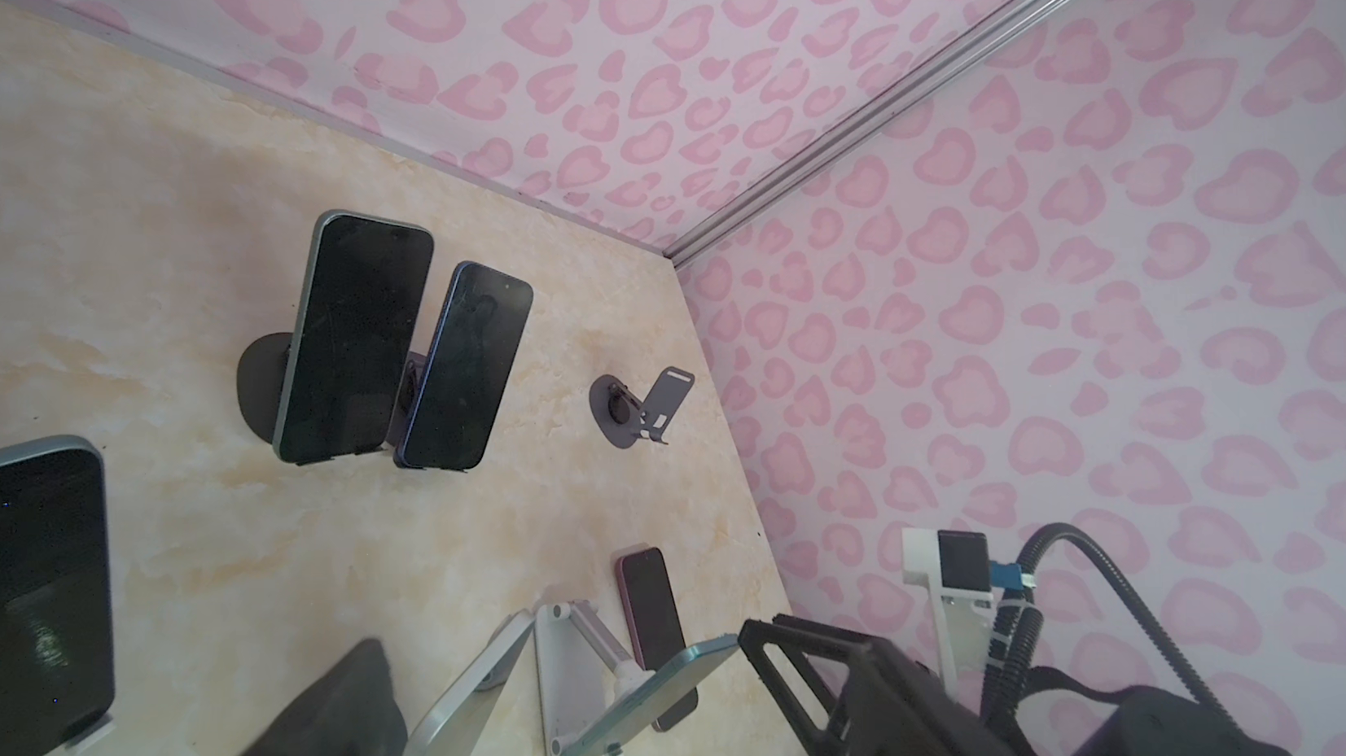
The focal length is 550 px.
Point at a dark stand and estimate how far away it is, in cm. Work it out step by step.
Location: (262, 364)
Opposite edges: (250, 430), (267, 334)
Span in the image = sqrt((267 - 250)^2 + (430 - 334)^2) = 97 px
True span ≈ 6.3 cm
Distance from the camera = focal length * true span / span in the image = 550 * 6.3 / 97 = 35.7 cm
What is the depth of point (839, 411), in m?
0.81
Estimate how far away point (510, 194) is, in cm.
68.6
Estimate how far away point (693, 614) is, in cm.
59.9
